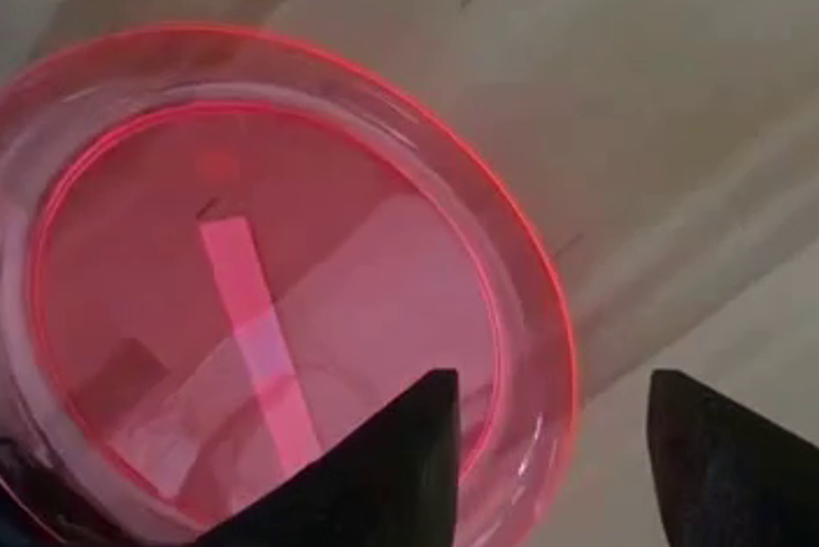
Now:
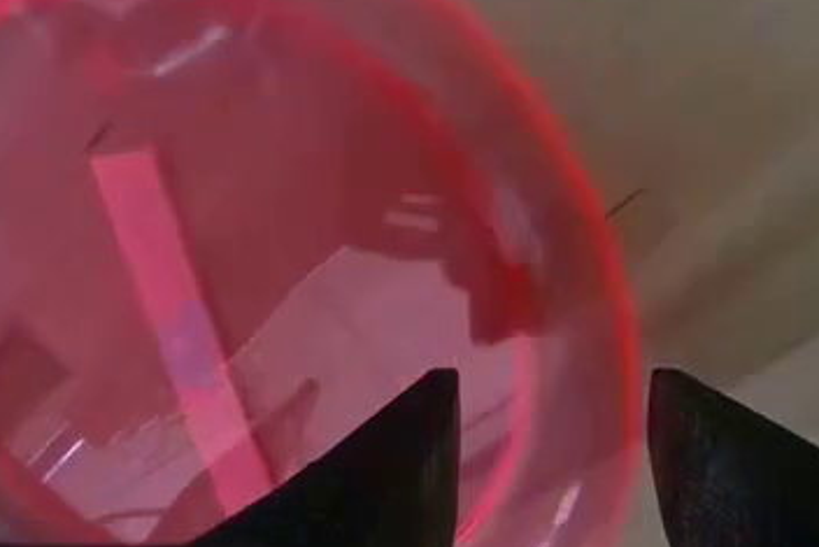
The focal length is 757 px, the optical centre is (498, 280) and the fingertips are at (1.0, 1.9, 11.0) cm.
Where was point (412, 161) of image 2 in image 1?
[431, 227]
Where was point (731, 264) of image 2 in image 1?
[645, 276]
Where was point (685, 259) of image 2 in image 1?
[610, 279]
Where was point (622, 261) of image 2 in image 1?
[565, 288]
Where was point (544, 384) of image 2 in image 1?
[517, 363]
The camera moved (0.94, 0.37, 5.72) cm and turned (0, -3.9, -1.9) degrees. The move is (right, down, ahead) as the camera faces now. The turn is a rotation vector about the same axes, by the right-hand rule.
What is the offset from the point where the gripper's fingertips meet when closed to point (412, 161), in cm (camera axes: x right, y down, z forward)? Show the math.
In image 1: (431, 227)
Lens distortion: small
Without the rotation = (431, 227) rotated by (0, 3.9, 1.9) degrees = (484, 226)
Shift in x = 484 − 412 = 72 px
Pixels from centre = 484 − 498 = -14 px
Depth = (focal length × move right − pixels from centre × move ahead) / shift = (757 × 0.94 − (-14) × 5.72) / 72 = (711.58 − (-80.08)) / 72 = 791.66 / 72 = 11.0 cm
Right of the camera = (x − centre x) × depth / focal length = (412 − 498) × 11.0 / 757 = -1.2 cm
Down from the camera = (y − centre y) × depth / focal length = (161 − 280) × 11.0 / 757 = -1.7 cm
Offset = (right, down, depth) − fingertips = (-1.2, -1.7, 11.0) − (1.0, 1.9, 11.0) = (-2.2, -3.6, 0.0) cm
Would the fingertips close on that exact spot? no
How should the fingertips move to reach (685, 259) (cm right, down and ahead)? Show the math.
In image 1: (610, 279)
Lens distortion: small
Without the rotation = (610, 279) rotated by (0, 3.9, 1.9) degrees = (663, 284)
Shift in y = 284 − 259 = 25 px
Pixels from centre = 284 − 280 = 4 px
Depth = (focal length × move down − pixels from centre × move ahead) / shift = (757 × 0.37 − 4 × 5.72) / 25 = (280.09 − 22.88) / 25 = 257.21 / 25 = 10.3 cm
Right of the camera = (x − centre x) × depth / focal length = (685 − 498) × 10.3 / 757 = 2.5 cm
Down from the camera = (y − centre y) × depth / focal length = (259 − 280) × 10.3 / 757 = -0.3 cm
Offset = (right, down, depth) − fingertips = (2.5, -0.3, 10.3) − (1.0, 1.9, 11.0) = (1.5, -2.2, -0.7) cm
Would the fingertips close on that exact spot? no
